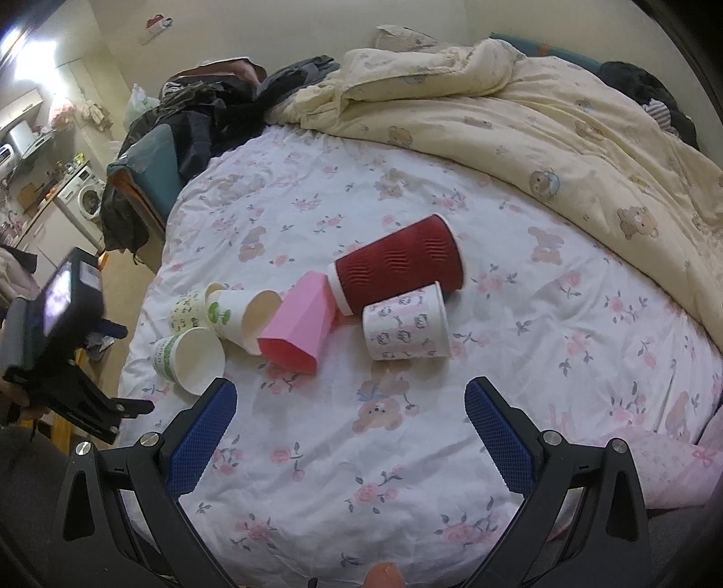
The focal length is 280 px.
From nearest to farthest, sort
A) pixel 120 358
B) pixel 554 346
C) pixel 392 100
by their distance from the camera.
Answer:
1. pixel 554 346
2. pixel 392 100
3. pixel 120 358

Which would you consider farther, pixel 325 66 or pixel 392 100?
pixel 325 66

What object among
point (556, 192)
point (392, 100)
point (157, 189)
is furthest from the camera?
point (157, 189)

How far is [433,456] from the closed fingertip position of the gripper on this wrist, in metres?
0.132

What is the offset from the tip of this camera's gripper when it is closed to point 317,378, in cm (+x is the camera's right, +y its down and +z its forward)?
(-3.4, 4.2, 14.4)

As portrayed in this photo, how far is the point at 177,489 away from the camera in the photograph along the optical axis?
0.188 ft

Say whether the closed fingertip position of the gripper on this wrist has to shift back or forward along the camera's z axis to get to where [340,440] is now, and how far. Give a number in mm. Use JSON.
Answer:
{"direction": "forward", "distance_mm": 97}

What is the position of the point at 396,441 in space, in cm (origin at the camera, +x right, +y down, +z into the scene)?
(3.9, 11.9, 21.4)

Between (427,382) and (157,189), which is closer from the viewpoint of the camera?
(427,382)

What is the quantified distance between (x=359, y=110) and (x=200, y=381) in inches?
22.93

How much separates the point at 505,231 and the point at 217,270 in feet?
1.364

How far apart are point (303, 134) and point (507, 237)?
1.981 feet

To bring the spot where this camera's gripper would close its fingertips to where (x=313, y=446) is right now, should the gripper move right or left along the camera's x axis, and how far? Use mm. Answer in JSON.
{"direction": "left", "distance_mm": 35}

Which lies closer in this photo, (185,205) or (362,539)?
(362,539)

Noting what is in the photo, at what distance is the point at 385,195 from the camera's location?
0.420 meters

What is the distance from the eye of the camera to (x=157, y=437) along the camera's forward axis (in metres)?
0.066

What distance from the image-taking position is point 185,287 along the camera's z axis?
380 mm

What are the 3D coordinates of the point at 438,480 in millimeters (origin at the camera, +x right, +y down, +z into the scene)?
(71, 144, 182)

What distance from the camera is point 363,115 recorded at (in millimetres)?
499

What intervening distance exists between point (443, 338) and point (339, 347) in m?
0.114

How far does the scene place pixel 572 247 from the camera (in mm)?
268

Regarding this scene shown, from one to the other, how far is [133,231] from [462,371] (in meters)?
1.019

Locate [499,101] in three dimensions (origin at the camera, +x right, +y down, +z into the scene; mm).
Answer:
(327, -439, 427)

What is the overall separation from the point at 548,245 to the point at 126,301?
1847mm

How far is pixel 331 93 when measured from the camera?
1.782 feet

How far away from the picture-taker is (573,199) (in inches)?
10.61

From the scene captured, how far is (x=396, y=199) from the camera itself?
40.7 cm
